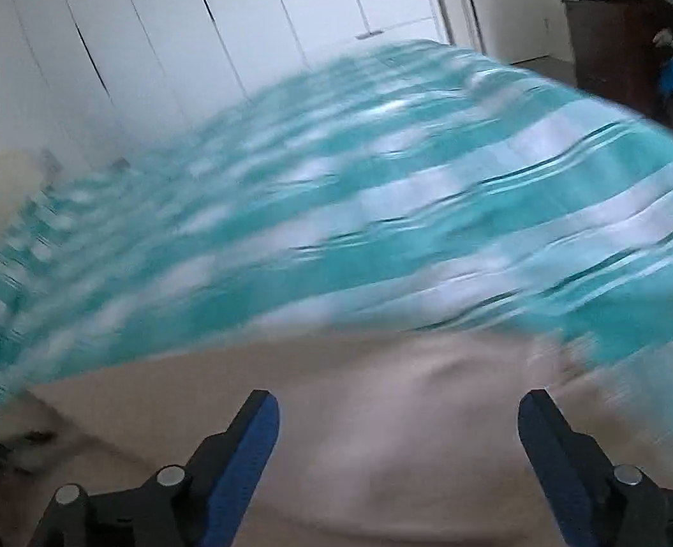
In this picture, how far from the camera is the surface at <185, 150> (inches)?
It's roughly 48.1 in from the lens.

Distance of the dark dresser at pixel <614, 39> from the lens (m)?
The camera is 1.043 m from the dark dresser at pixel <614, 39>.

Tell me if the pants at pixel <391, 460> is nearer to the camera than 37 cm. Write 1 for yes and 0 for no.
1

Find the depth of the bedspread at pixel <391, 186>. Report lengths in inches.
About 18.9 in from the camera.

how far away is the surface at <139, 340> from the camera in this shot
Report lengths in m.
Around 0.468 m.

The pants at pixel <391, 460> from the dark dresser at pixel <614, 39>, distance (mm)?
~1679 mm

